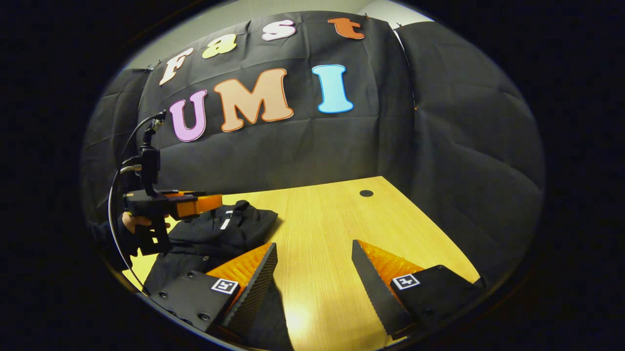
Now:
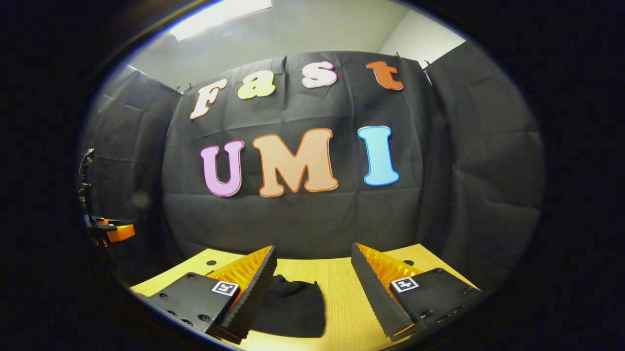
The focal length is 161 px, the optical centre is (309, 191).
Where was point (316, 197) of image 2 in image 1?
[274, 127]
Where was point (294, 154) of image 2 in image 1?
[251, 91]
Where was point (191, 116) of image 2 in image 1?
[160, 82]
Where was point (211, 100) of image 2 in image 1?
[178, 66]
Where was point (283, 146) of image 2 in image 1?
[241, 87]
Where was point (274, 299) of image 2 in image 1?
[238, 219]
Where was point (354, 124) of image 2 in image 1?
[309, 63]
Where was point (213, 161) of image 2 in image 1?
[181, 112]
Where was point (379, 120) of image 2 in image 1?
[335, 61]
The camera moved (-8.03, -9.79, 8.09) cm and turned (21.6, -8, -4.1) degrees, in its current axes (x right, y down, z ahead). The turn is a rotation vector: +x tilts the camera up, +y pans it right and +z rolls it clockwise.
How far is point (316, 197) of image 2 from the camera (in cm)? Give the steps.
Match in image 1: (274, 127)
Lens distortion: too large to triangulate
Depth ≈ 68.5 cm
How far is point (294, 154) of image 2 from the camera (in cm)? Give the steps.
Match in image 1: (251, 91)
Lens distortion: too large to triangulate
Depth ≈ 68.6 cm
